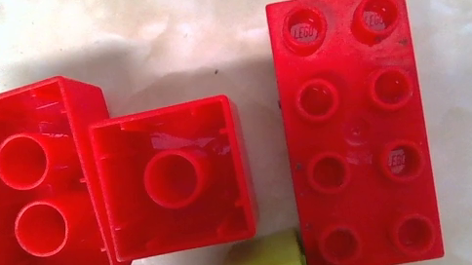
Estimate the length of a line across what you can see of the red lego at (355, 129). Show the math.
Real size ≈ 3.0 cm
Edges: (287, 140), (423, 119)
Size in the image = √((423 − 287)² + (140 − 119)²) = 138 px
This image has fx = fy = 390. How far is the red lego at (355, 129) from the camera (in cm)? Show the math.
Distance = focal length × real size ÷ size in the image = 390 × 3.0 ÷ 138 = 8.5 cm
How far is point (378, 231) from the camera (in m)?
0.087
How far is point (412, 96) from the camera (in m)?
0.084
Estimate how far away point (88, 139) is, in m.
0.087
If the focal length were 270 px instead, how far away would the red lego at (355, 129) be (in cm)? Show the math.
Distance = focal length × real size ÷ size in the image = 270 × 3.0 ÷ 138 = 5.9 cm
